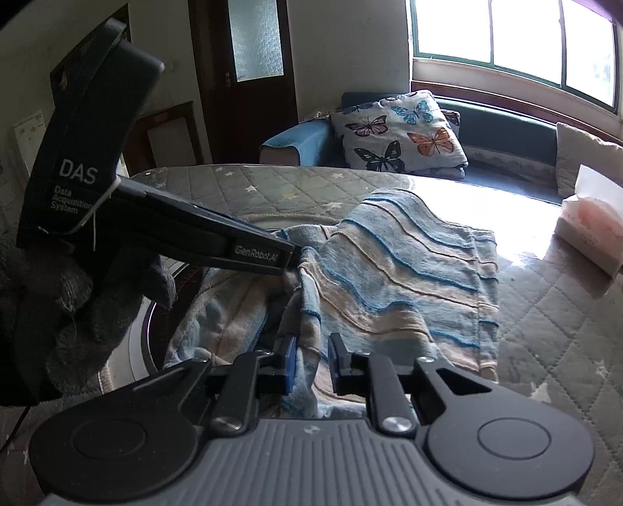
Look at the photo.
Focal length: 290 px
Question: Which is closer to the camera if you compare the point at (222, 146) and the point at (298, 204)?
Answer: the point at (298, 204)

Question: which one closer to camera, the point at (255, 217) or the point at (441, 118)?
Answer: the point at (255, 217)

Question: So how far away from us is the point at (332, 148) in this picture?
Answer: 58.4 in

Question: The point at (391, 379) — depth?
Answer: 3.0 in

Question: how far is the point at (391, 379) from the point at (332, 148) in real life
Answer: 61.7 in

